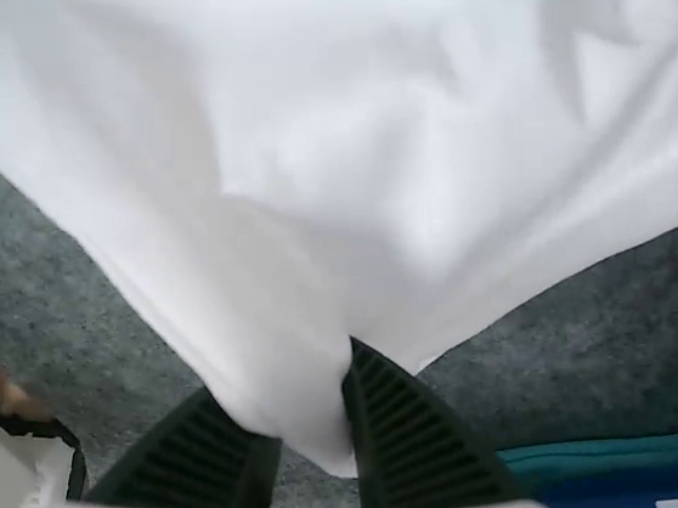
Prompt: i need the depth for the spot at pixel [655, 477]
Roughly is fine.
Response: It's roughly 6 in from the lens.

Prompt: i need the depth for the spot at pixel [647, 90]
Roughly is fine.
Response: It's roughly 5 in from the lens.

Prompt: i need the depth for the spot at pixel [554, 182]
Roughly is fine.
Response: It's roughly 5 in from the lens.

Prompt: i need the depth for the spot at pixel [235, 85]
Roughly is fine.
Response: It's roughly 5 in from the lens.

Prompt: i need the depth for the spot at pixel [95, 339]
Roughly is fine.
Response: It's roughly 8 in from the lens.

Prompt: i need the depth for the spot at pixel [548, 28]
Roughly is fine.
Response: It's roughly 5 in from the lens.

